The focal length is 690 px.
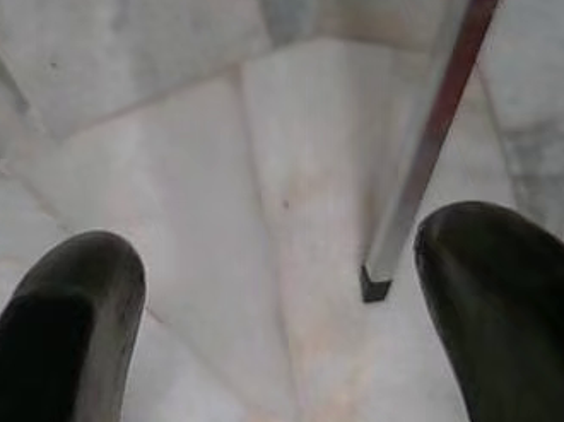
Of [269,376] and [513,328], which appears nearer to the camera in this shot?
[513,328]

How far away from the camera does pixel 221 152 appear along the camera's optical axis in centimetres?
65.0

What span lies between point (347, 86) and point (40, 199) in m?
0.306

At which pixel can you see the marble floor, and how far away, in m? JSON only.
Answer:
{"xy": [147, 81], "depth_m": 0.645}

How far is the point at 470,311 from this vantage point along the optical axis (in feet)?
0.290

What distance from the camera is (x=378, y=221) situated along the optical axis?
2.192ft

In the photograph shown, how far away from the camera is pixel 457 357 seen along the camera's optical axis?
0.093m

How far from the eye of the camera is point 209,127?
2.134 ft

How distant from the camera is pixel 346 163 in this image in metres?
0.668

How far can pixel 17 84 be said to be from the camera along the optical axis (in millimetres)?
623

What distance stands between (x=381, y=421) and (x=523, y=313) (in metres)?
0.605

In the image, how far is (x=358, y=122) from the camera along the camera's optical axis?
2.212ft

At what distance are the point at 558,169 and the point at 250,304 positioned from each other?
324mm

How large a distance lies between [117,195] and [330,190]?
0.199m

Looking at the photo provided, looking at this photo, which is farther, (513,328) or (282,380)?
(282,380)

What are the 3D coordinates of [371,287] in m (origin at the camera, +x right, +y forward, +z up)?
(0.081, 0.650, -0.072)

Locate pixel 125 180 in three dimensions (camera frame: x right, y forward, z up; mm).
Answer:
(-144, 632, 28)
